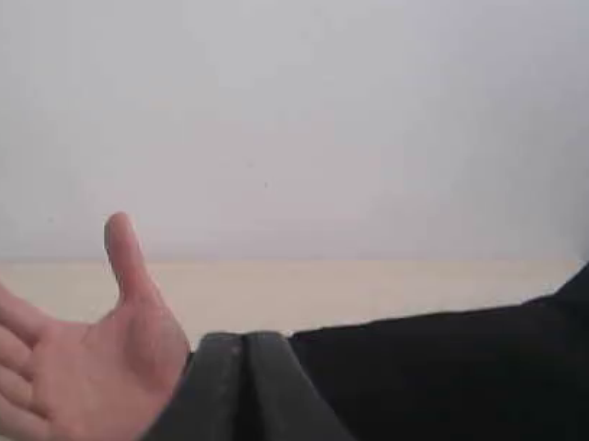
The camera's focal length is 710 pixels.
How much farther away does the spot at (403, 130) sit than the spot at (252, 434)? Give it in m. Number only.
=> 0.605
